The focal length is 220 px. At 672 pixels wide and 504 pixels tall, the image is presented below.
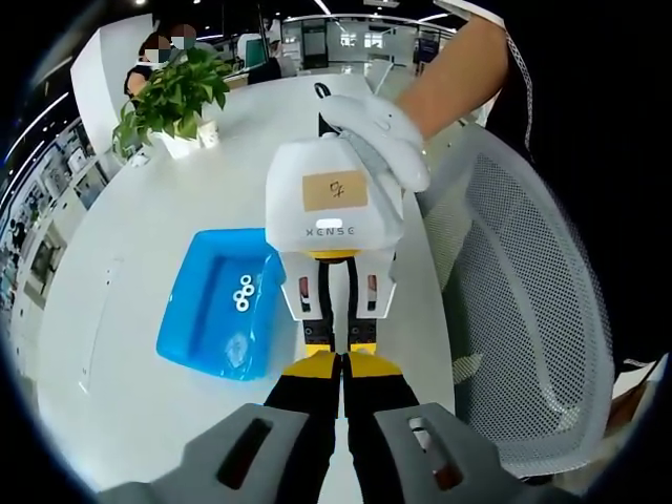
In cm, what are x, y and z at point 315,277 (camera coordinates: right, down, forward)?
(-1.8, 1.8, 15.7)

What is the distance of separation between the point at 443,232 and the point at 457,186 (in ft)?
0.262

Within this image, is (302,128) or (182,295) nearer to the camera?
(182,295)

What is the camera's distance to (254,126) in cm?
58.6

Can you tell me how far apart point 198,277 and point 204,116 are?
3.361ft

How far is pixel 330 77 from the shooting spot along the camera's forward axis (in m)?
1.151

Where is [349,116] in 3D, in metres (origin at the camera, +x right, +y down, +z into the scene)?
(0.004, -0.059, 0.082)

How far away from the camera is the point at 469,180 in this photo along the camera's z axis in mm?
282

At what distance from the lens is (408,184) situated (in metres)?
0.091

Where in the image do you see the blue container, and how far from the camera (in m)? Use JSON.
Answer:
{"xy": [201, 315], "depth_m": 0.231}

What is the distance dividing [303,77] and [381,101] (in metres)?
1.675

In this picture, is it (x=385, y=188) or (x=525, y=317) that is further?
(x=525, y=317)

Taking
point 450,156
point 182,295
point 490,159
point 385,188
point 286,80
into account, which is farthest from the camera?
point 286,80

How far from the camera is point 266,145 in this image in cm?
48.8

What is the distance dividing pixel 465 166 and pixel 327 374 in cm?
33.6

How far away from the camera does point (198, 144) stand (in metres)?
0.524

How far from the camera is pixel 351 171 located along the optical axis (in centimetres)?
8.6

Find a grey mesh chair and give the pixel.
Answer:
(525, 315)

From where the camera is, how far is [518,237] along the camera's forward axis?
7.88 inches
